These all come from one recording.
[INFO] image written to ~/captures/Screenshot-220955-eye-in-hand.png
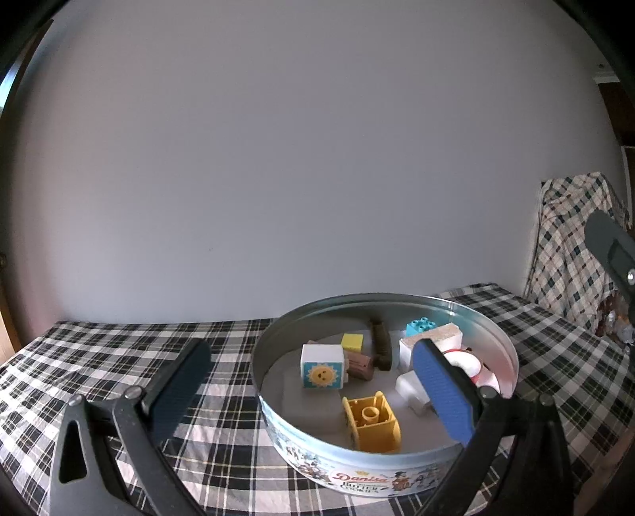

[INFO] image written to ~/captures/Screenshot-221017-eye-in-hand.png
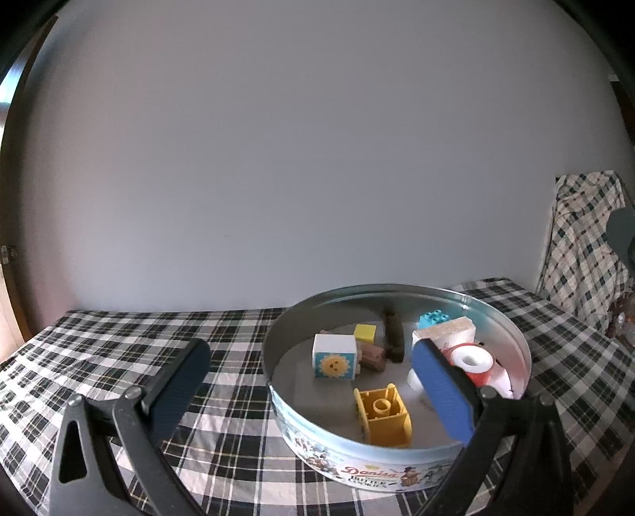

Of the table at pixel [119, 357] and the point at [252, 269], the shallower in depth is the table at pixel [119, 357].
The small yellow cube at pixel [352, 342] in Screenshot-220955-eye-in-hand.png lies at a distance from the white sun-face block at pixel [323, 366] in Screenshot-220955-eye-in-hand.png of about 8.5 centimeters.
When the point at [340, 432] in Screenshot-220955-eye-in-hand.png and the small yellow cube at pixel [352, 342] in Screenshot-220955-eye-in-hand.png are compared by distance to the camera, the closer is the point at [340, 432] in Screenshot-220955-eye-in-hand.png.
